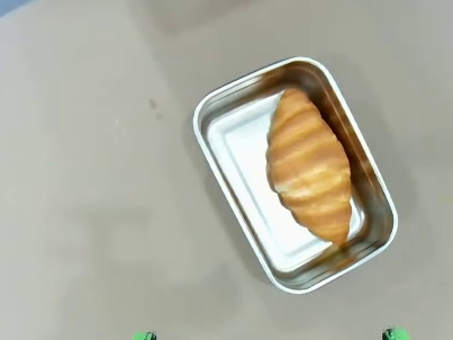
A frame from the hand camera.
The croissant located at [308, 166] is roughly 0.071 m across.
